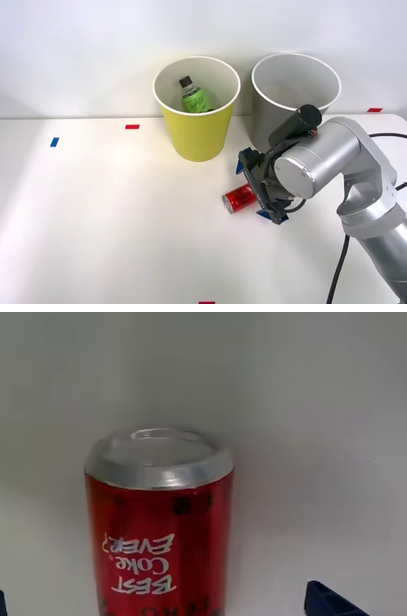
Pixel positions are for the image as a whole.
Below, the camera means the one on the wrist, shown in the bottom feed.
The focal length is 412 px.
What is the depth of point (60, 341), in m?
0.170
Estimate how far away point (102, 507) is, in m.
0.136
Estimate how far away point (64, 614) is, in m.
0.234
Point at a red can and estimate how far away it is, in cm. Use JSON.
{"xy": [159, 567], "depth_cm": 13.6}
